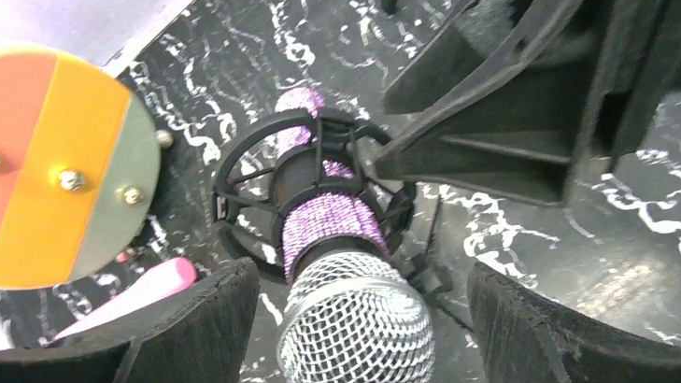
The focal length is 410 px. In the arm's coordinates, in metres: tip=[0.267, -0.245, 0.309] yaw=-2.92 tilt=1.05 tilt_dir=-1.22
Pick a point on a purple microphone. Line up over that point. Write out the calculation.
Purple microphone: pixel (354, 347)
Spot straight below the gripper: (426, 275)
Offset right in the picture ~ 0.004 m
Offset up in the picture ~ -0.025 m
Picture right, in the arm's axes = (cos(yaw), sin(yaw)) = (cos(-2.92), sin(-2.92)) = (-0.976, -0.220)
Picture up, in the arm's axes = (-sin(yaw), cos(yaw)) = (0.220, -0.976)
Move = offset right * picture right + offset up * picture up = 0.004 * (-0.976, -0.220) + (-0.025) * (0.220, -0.976) = (-0.009, 0.024) m
Goal = tip + move = (0.267, -0.245) + (-0.009, 0.024) = (0.258, -0.221) m
Distance to move = sqrt((-0.009)**2 + 0.024**2) = 0.026 m
Lined up already (within 0.02 m)? 0.026 >= 0.02, so no
